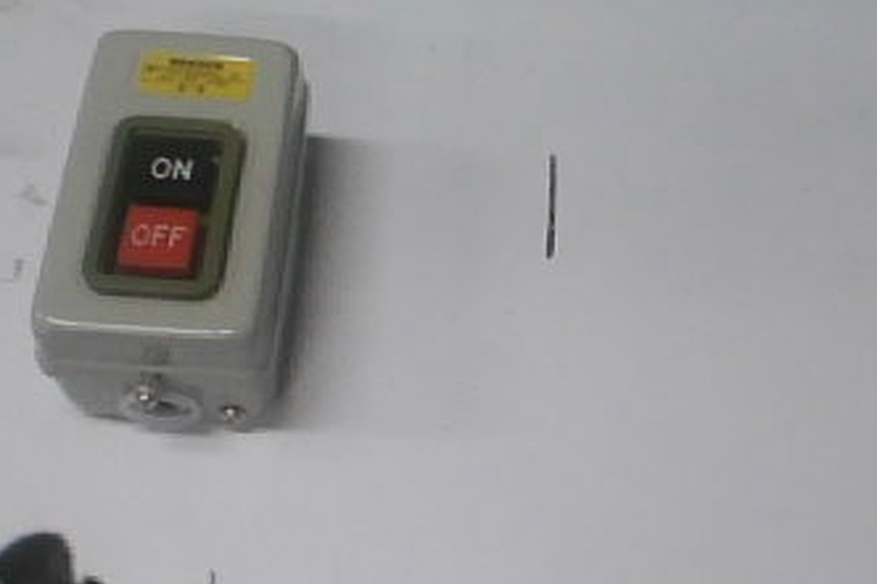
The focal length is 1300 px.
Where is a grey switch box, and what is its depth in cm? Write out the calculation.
Location: (173, 239)
Endpoints: (146, 424), (193, 35)
Apparent size = sqrt((193 - 146)**2 + (424 - 35)**2) = 392 px
True size ~ 10.5 cm
Depth = focal length * true size / apparent size = 1300 * 10.5 / 392 = 34.8 cm
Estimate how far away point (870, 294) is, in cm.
38.9
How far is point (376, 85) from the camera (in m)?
0.417
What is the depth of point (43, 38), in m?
0.417
